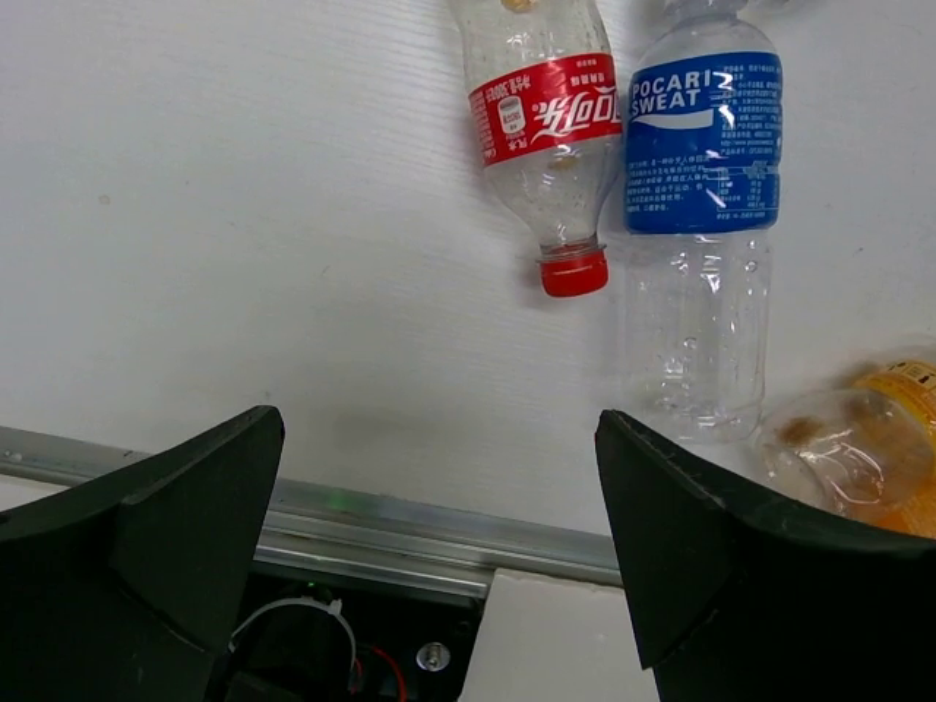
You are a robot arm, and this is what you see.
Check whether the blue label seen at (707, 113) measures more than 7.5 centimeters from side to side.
no

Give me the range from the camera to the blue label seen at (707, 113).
~218 millimeters

